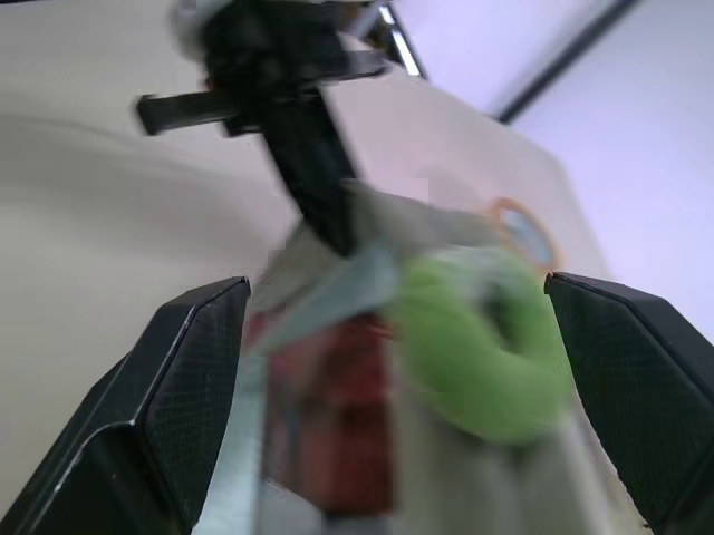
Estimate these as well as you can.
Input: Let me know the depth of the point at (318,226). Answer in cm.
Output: approx. 18.9 centimetres
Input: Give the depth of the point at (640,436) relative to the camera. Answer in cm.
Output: approx. 7.0 centimetres
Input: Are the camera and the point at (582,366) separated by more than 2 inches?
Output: yes
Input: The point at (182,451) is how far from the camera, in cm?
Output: approx. 6.5 centimetres
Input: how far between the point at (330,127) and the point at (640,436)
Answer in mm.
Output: approx. 155 millimetres
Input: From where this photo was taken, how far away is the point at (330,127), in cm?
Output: approx. 18.6 centimetres
